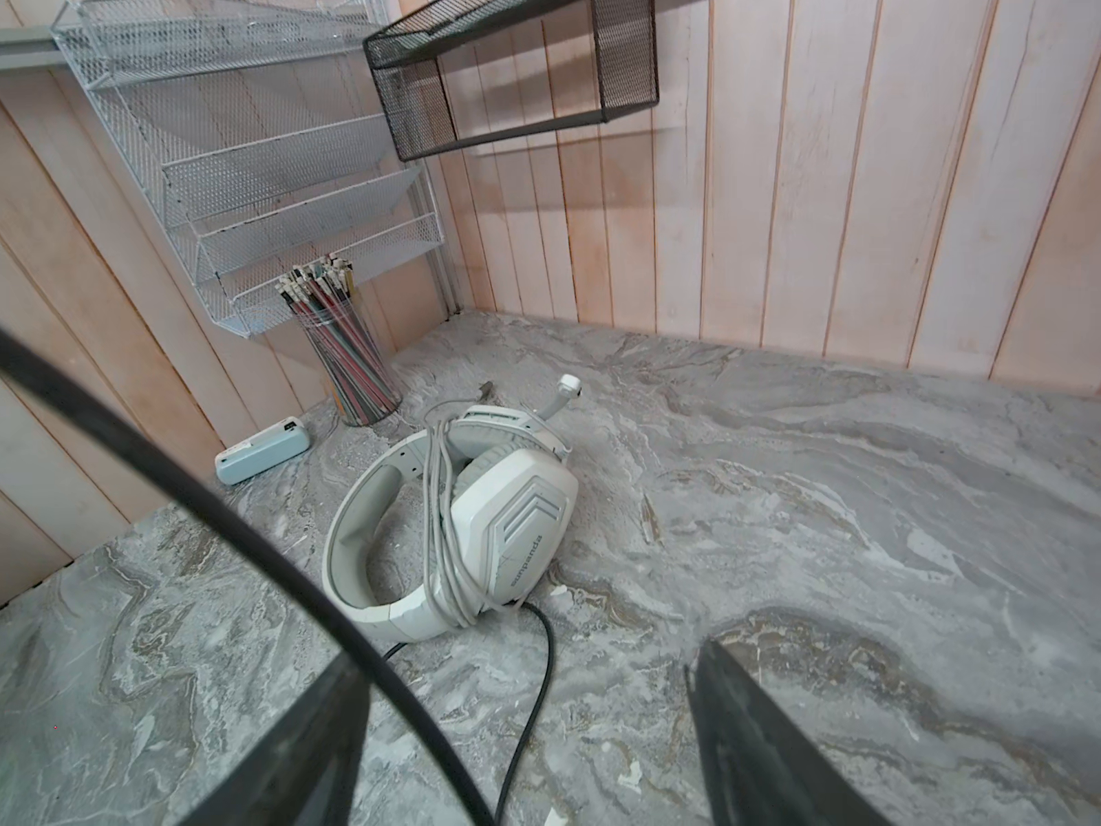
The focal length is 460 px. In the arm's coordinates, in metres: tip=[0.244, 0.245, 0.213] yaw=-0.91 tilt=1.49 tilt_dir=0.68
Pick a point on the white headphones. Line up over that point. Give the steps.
White headphones: pixel (485, 460)
Spot straight below the gripper: below the image
Gap right in the image ≈ -0.049 m
Gap up in the image ≈ 0.201 m
Image right, in the arm's axes = (cos(yaw), sin(yaw)) = (cos(-0.91), sin(-0.91)) = (0.614, -0.790)
Image up, in the arm's axes = (-sin(yaw), cos(yaw)) = (0.790, 0.614)
Move = gap right × image right + gap up × image up = -0.049 × (0.614, -0.790) + 0.201 × (0.790, 0.614) = (0.129, 0.162) m
New position = tip + move = (0.244, 0.245) + (0.129, 0.162) = (0.373, 0.407) m
Distance to move = √(0.129² + 0.162²) = 0.207 m
Lined up already (within 0.02 m)? 0.207 ≥ 0.02, so no
